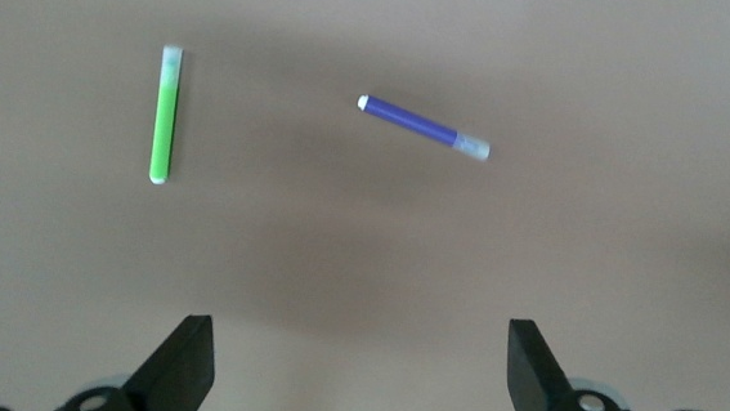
- How would the gripper need to translate, in its own coordinates, for its tips to touch the green pen located at (166, 115)?
- 20.2 centimeters to the left, then 6.0 centimeters up, then 30.4 centimeters forward
- does the purple pen located at (422, 126) fall within 47 centimeters of gripper tips
Answer yes or no.
- yes
